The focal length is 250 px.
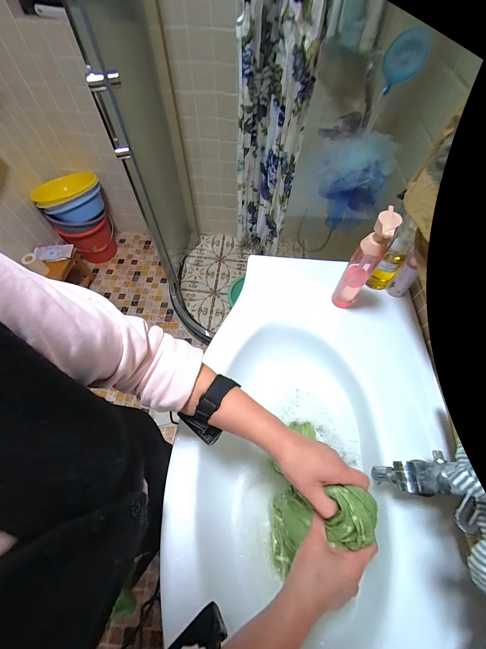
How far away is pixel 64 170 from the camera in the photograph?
177.3 centimetres

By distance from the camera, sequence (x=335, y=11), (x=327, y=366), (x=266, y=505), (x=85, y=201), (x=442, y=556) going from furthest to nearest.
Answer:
(x=85, y=201) → (x=335, y=11) → (x=327, y=366) → (x=266, y=505) → (x=442, y=556)

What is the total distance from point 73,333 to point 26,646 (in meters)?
0.216

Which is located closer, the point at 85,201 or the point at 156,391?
the point at 156,391

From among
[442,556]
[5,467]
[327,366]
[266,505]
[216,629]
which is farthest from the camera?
[327,366]

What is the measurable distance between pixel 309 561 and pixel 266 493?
9.70 inches

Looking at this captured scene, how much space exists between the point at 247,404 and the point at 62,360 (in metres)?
0.212

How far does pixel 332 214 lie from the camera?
0.789 meters

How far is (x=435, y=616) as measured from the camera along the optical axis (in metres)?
0.371

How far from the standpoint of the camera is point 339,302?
2.042 feet

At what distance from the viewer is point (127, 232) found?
7.164 ft

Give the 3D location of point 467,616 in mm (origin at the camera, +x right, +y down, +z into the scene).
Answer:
(321, 417, 364)

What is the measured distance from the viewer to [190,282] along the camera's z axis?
1.797 m

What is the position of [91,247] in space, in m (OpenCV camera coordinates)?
(-1.167, -0.593, 1.956)

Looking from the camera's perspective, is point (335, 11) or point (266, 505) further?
point (335, 11)

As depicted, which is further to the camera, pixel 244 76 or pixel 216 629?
pixel 244 76

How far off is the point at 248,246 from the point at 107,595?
0.718 metres

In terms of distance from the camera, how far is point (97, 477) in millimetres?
246

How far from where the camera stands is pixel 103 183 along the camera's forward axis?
1872mm

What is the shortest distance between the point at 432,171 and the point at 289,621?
25.19 inches

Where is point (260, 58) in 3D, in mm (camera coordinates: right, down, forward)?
(29, -430, 411)

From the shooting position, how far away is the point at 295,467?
0.311 meters

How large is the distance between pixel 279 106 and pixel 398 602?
84.3 cm
